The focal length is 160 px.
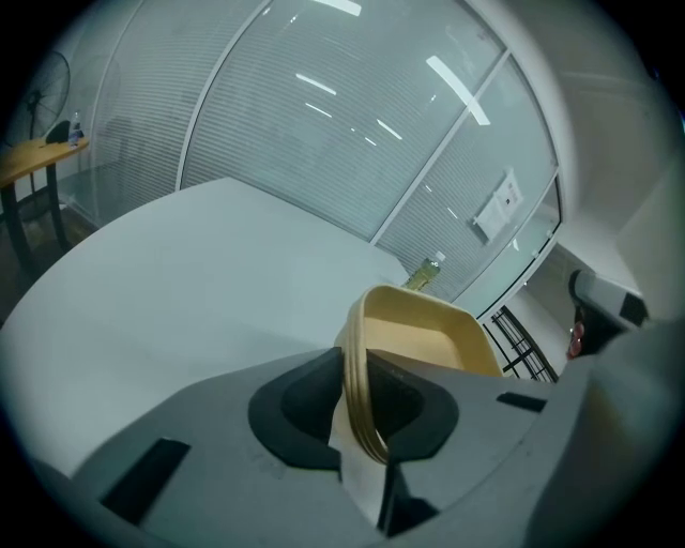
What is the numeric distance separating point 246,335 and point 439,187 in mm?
1025

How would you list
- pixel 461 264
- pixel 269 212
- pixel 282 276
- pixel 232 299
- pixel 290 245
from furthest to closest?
pixel 461 264 > pixel 269 212 > pixel 290 245 > pixel 282 276 > pixel 232 299

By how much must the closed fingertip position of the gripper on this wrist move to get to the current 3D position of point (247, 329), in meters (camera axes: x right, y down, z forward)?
(-0.154, 0.033, 0.104)

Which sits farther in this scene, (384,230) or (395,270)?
(384,230)

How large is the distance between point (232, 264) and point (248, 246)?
0.257ft

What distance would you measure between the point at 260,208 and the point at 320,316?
1.499ft

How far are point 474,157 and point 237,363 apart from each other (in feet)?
4.120

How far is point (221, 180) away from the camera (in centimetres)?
50.8

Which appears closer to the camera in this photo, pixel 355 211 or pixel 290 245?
pixel 290 245

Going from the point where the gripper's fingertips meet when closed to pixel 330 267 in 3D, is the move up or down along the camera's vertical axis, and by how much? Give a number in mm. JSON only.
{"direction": "up", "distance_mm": 68}

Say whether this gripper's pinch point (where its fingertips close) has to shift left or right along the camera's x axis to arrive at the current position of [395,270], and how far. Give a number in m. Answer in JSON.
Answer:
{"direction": "right", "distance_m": 0.244}

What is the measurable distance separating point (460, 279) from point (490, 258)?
13.39 inches

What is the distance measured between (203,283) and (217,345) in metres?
0.114

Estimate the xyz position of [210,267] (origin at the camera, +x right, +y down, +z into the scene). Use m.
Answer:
(-0.249, -0.009, 0.248)

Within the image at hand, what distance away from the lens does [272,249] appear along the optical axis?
388 mm

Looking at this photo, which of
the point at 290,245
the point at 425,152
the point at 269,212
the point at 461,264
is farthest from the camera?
the point at 461,264

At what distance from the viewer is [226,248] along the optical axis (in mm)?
302

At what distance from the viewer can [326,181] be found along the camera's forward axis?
27.11 inches

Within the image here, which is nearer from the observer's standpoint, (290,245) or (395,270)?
(290,245)

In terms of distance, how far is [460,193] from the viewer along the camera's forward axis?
77.8 cm

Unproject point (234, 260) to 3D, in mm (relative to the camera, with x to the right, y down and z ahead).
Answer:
(-226, -23, 294)

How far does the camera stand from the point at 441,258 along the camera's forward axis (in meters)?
0.474

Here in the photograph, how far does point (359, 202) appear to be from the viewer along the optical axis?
30.33 inches

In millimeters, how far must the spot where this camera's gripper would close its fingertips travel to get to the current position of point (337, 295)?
284

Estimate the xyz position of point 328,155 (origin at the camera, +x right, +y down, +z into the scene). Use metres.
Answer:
(-0.075, -0.513, 0.620)

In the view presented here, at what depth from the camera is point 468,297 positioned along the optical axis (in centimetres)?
142.9

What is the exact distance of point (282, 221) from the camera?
1.744 feet
